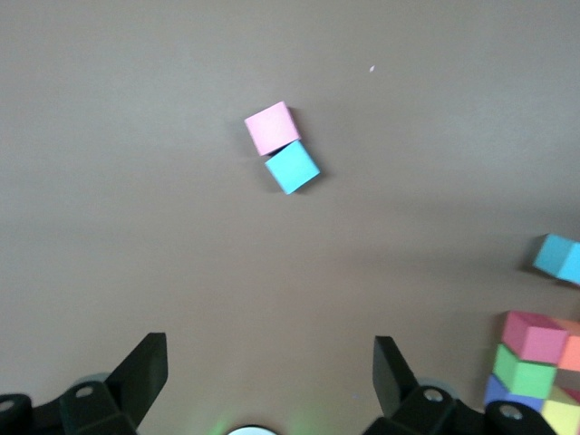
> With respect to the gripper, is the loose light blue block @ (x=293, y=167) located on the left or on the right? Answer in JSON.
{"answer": "right"}
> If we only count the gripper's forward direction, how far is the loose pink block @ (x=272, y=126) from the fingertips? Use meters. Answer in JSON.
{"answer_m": 0.379}
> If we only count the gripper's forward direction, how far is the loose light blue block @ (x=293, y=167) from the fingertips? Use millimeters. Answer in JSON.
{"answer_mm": 383}
